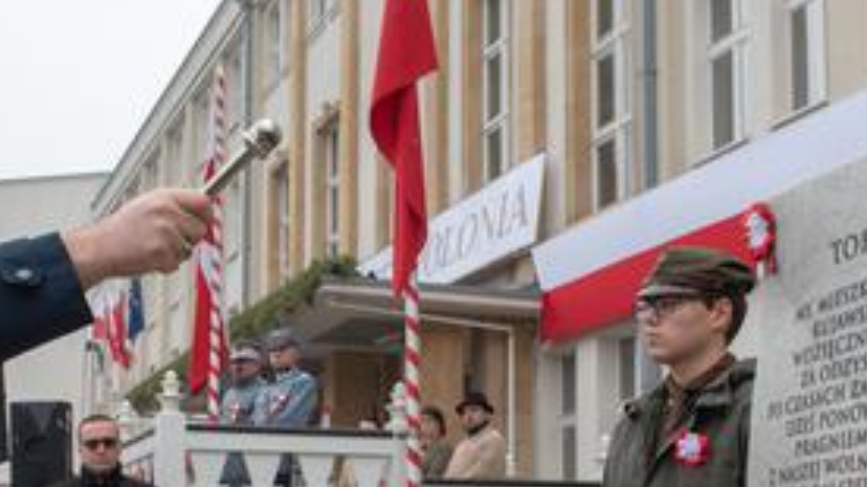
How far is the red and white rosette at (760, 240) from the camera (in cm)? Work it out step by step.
Endpoints: (759, 203), (765, 276)
Real span ≈ 15.0 cm
Span in the image = √((765 - 759)² + (276 - 203)²) = 73 px
Focal length ≈ 1430 px
Depth = focal length × real span / span in the image = 1430 × 15.0 / 73 = 293.8 cm
